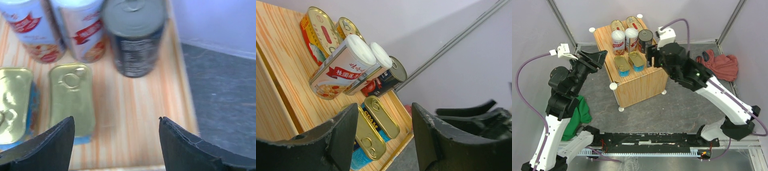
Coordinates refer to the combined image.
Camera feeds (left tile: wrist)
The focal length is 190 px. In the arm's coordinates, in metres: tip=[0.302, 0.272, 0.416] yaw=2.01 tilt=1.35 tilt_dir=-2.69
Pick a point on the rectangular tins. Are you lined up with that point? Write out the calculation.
Rectangular tins: pixel (71, 101)
Spot straight below the gripper: (124, 153)
Error right in the picture ≈ -0.060 m
Error up in the picture ≈ 0.054 m
Picture right, in the arm's axes = (cos(yaw), sin(yaw)) = (cos(2.01), sin(2.01)) = (-0.425, 0.905)
Picture up, in the arm's axes = (-sin(yaw), cos(yaw)) = (-0.905, -0.425)
Move = error right × picture right + error up × picture up = -0.060 × (-0.425, 0.905) + 0.054 × (-0.905, -0.425) = (-0.023, -0.077) m
New position = tip + move = (0.302, 0.272) + (-0.023, -0.077) = (0.279, 0.195) m
Length of the move = √((-0.023)² + (-0.077)²) = 0.080 m
Lined up (within 0.02 m)? 0.080 ≥ 0.02, so no
